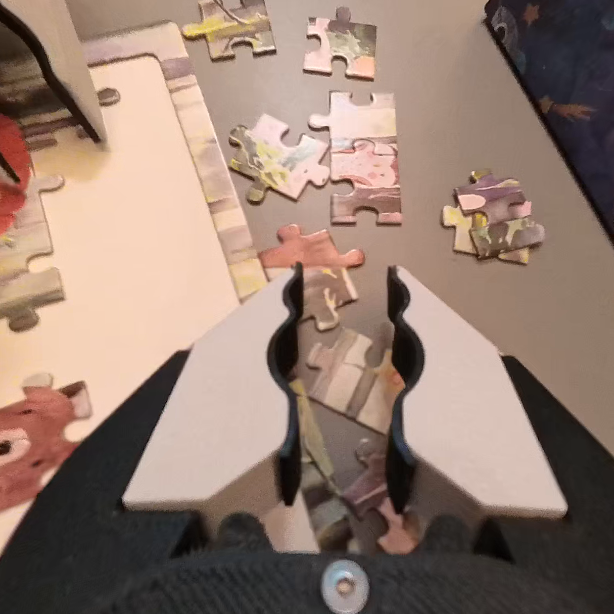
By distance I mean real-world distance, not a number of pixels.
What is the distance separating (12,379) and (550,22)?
10.53 inches

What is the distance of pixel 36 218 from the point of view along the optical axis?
0.178 meters

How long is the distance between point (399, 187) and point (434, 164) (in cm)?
2.1

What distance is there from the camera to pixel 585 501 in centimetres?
5.9

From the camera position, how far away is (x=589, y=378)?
159 millimetres

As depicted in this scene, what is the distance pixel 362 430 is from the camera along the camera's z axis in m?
0.157

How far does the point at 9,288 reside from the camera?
0.560ft

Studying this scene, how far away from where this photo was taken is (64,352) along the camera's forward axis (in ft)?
0.542

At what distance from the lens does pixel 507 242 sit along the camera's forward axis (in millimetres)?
171

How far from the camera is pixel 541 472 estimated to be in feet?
0.209

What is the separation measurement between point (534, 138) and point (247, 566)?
0.212 metres

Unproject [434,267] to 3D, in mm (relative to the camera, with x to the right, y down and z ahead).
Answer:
(57, -17, 172)

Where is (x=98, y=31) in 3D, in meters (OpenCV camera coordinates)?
(-0.094, -0.127, 0.200)

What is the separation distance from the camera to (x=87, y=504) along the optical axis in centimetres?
6.7

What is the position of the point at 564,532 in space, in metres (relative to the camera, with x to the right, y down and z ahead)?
(0.038, 0.033, 0.056)
